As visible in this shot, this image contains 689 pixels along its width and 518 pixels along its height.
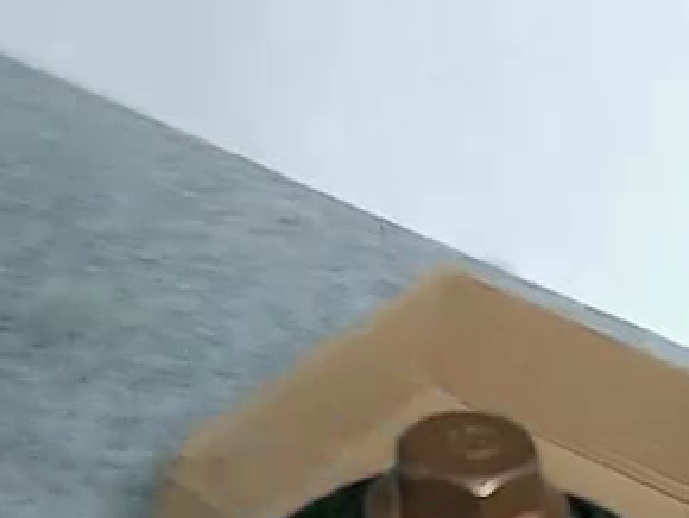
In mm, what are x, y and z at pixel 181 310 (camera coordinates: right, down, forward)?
(-60, 20, 420)

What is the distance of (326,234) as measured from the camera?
1.651ft

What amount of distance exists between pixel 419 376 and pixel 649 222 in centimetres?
14.6

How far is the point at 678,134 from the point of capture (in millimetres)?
441

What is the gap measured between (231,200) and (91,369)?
15.9 centimetres

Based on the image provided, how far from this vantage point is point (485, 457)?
111mm

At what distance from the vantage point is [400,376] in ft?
1.193

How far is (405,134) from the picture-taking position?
51.3 centimetres

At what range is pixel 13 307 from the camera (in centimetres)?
40.0

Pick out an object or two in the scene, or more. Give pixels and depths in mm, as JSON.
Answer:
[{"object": "sleeved bolt", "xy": [466, 493], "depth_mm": 107}]

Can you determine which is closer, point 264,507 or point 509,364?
point 264,507

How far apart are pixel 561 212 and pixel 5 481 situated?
26.6 cm

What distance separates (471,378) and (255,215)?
0.164 meters

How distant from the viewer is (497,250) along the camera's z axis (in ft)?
1.660

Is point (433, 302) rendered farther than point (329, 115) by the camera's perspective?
No

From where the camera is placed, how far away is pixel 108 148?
543mm

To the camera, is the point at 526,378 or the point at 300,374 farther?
the point at 526,378

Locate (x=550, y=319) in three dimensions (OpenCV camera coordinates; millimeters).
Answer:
(70, 21, 360)
